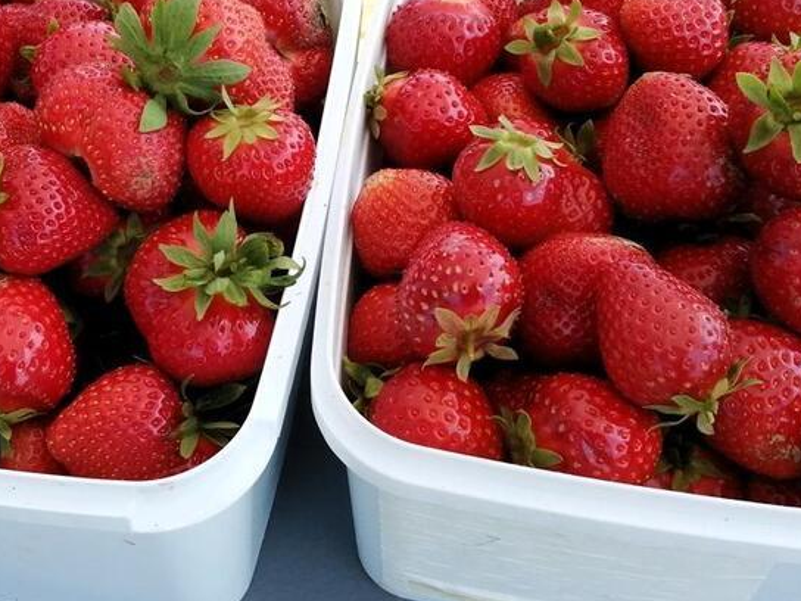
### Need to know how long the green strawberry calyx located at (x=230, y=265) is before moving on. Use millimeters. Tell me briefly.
36 mm.

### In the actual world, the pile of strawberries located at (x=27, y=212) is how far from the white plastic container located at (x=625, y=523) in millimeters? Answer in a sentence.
They're about 172 mm apart.

